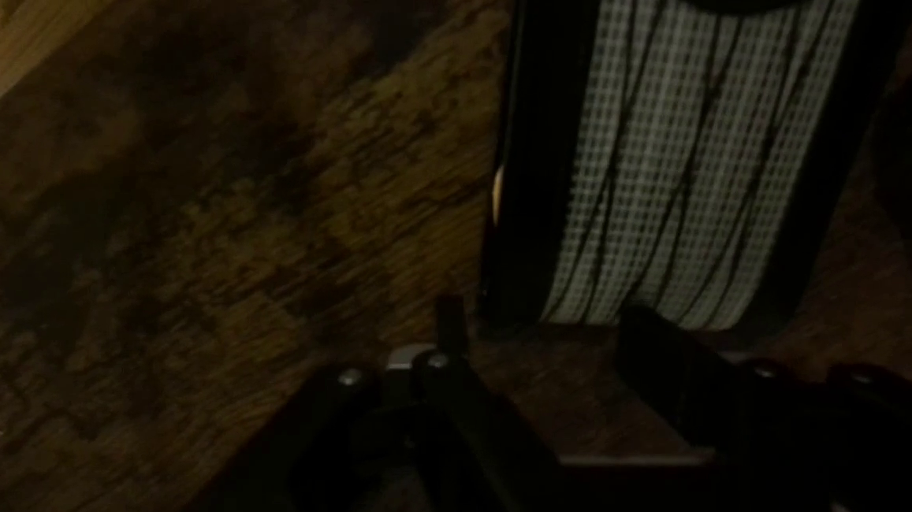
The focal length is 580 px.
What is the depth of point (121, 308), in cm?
17.1
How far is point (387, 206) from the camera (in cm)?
16.5
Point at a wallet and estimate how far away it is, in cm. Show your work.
Pixel: (675, 173)
Edges: (497, 153), (846, 170)
Size in pixels = √((846 − 497)² + (170 − 153)²) = 349 px
True size ≈ 9.2 cm
Depth = focal length × true size / size in pixels = 580 × 9.2 / 349 = 15.3 cm
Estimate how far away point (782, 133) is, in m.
0.145
